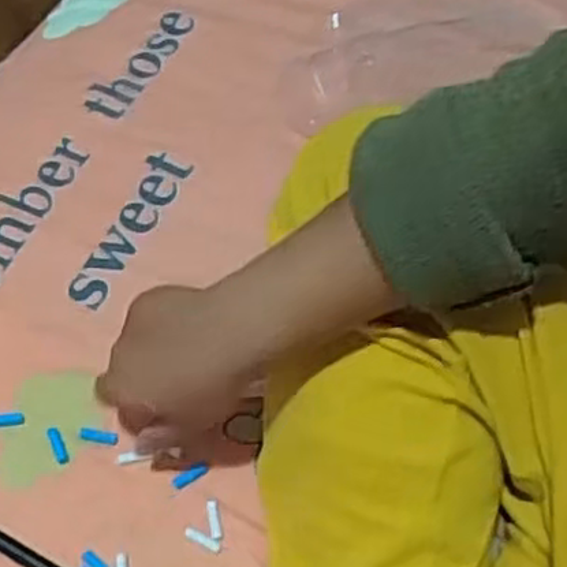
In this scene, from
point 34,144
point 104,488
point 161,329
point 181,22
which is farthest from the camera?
point 181,22

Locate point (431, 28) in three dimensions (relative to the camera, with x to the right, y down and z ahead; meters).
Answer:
(0.129, -0.223, 0.857)

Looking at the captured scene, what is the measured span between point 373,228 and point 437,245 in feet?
0.102

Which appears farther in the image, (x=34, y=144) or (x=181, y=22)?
(x=181, y=22)

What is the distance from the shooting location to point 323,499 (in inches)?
20.49

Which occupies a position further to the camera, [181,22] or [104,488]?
[181,22]

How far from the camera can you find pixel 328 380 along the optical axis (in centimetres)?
51.6

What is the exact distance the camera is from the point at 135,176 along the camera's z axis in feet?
2.422

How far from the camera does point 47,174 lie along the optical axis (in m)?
0.732

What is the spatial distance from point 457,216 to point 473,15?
491 mm

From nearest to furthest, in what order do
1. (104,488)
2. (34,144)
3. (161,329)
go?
(161,329) < (104,488) < (34,144)

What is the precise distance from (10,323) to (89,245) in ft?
0.296

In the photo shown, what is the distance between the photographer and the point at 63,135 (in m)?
0.748

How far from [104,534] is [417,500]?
0.692ft

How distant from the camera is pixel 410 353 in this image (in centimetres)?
50.9

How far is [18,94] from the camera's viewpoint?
0.781 m

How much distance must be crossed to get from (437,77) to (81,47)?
307mm

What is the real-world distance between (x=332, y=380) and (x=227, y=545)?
153mm

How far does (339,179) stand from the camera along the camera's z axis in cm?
52.4

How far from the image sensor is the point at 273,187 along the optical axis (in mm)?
748

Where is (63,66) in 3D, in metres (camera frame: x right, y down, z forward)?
(-0.191, -0.185, 0.802)

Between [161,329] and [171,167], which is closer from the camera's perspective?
[161,329]

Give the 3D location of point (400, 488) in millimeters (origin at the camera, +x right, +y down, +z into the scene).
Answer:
(66, 116, 512)
